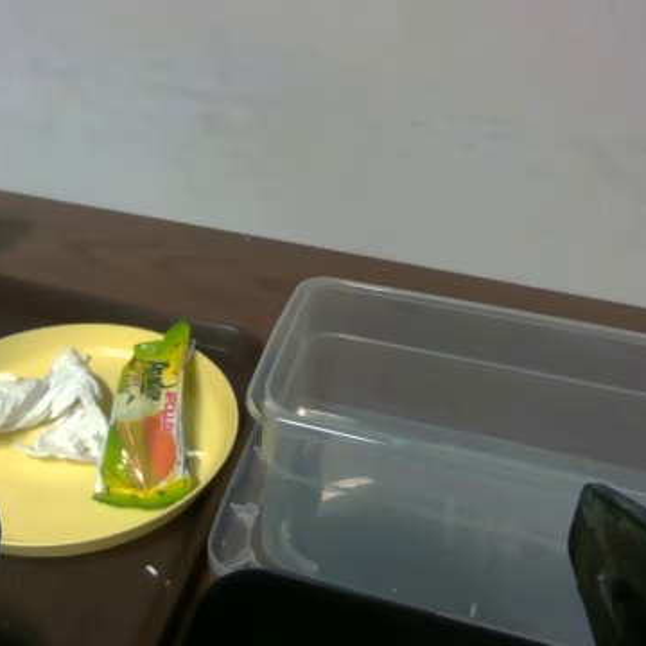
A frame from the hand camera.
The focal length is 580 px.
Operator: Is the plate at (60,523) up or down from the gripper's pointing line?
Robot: down
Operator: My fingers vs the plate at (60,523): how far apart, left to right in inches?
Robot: 4.2 in left
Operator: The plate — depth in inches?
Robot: 11.2 in
